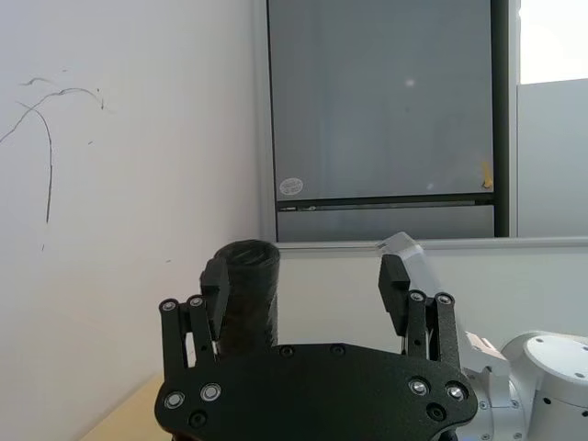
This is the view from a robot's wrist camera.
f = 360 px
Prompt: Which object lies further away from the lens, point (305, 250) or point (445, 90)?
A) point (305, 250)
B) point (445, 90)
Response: B)

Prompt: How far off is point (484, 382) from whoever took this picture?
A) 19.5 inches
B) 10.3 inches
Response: B)

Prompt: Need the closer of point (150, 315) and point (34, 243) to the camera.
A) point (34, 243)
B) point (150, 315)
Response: A)

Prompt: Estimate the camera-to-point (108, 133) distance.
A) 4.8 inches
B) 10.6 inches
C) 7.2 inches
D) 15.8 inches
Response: D)

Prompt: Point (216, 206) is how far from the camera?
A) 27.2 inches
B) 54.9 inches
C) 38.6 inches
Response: A)

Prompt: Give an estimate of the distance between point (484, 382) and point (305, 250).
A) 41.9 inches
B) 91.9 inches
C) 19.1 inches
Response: C)

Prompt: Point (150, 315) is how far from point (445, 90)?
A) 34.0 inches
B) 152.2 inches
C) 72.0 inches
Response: A)

